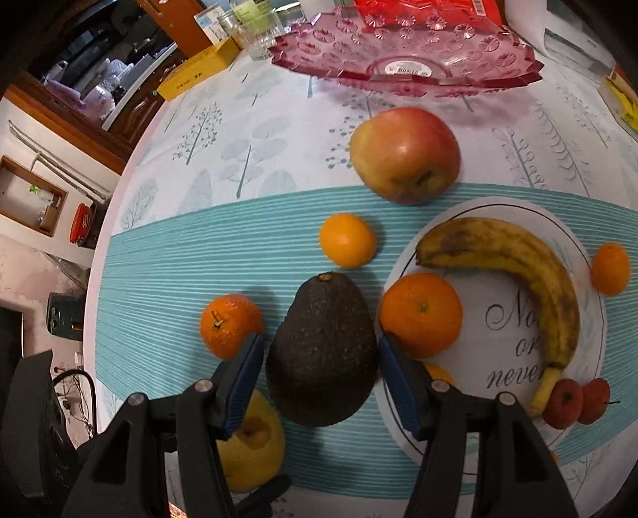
In this image, which is closer: pixel (292, 174) or pixel (215, 180)?
Answer: pixel (292, 174)
What depth does the camera see pixel (432, 101) at (centimeters)? No need to be exact. Number only.
Answer: 17
So how far away from us is pixel (465, 157) in this picture (centimeters)? No need to be exact. Number only.
Answer: 15
Estimate the distance between the camera and pixel (303, 461). [centimeters] No need to be exact. Number only.
Answer: 14
What distance separates pixel (360, 219) from the camera (centimeters)? No need to be exact. Number only.
Answer: 14
Give me the depth of pixel (346, 77). [centimeters] No need to be exact. Number only.
Answer: 12
